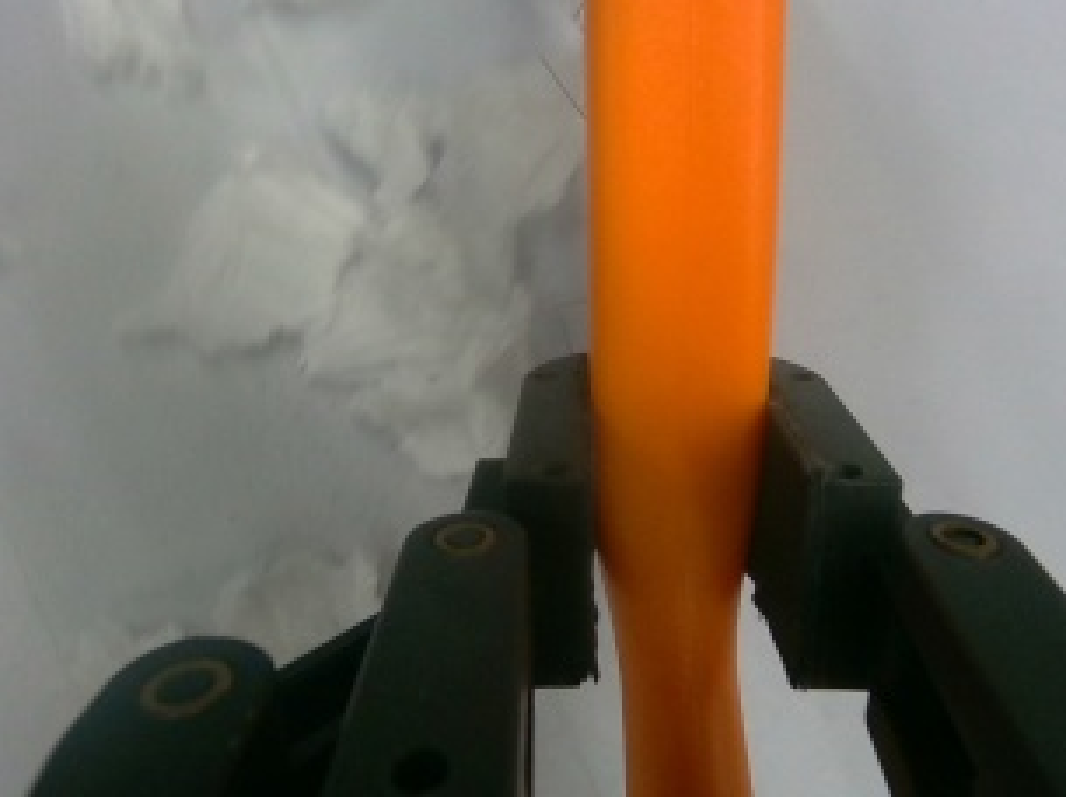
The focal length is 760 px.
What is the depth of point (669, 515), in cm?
9.0
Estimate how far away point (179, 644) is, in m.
0.061
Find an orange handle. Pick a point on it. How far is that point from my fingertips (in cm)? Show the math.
Where the fingertips would meet: pixel (659, 435), depth ≈ 11.2 cm
Orange handle: pixel (679, 12), depth ≈ 7.8 cm
Ahead = object depth − fingertip depth = 7.8 − 11.2 = -3.4 cm
Right of the fingertips ≈ -0.1 cm
Down from the fingertips ≈ -4.6 cm
Straight-line distance = √(ahead² + right² + down²) = √((-3.4)² + (-0.1)² + (-4.6)²) = 5.7 cm
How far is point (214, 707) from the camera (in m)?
0.055
